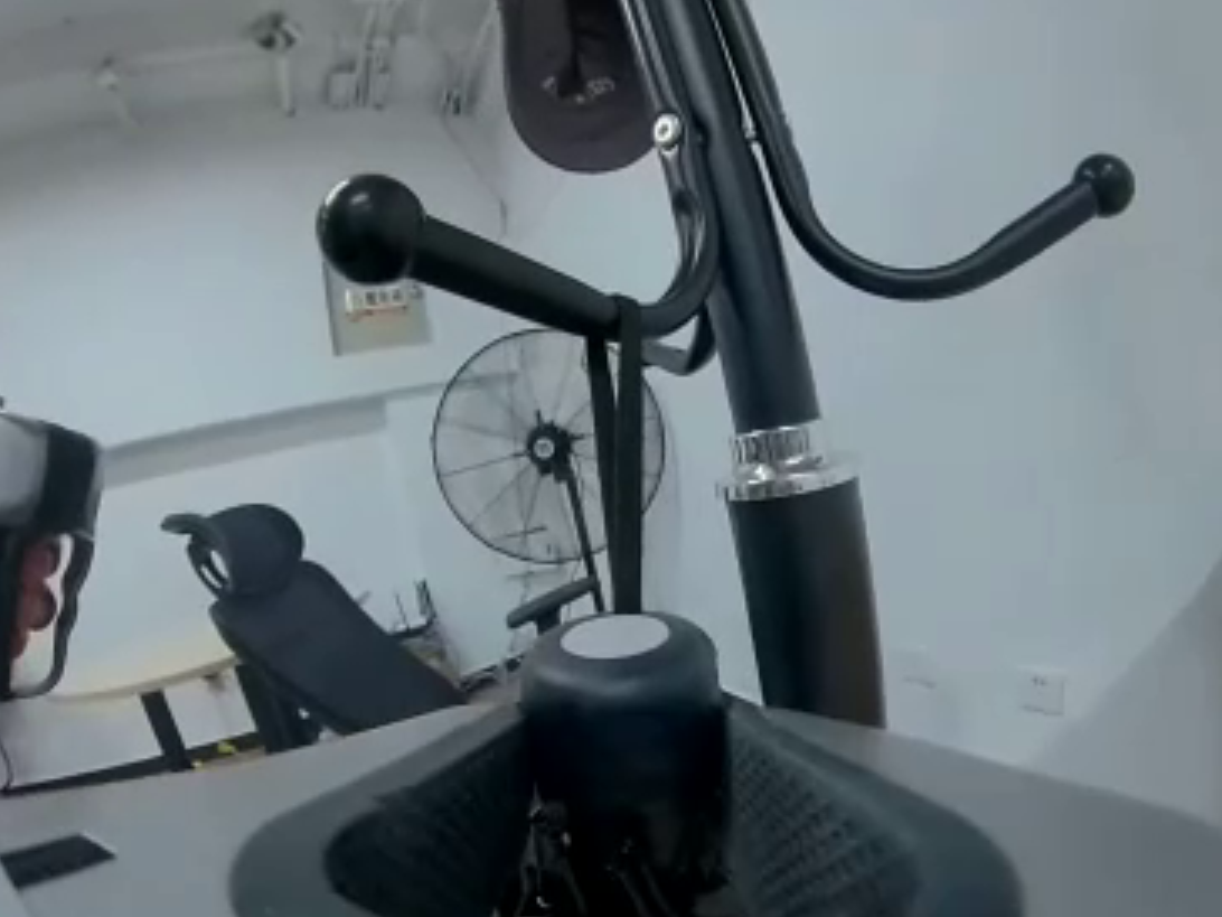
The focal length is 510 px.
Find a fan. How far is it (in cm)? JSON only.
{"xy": [515, 448], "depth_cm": 181.4}
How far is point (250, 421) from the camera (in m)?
2.033
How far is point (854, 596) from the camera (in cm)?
16.4
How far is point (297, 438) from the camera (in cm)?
214.1
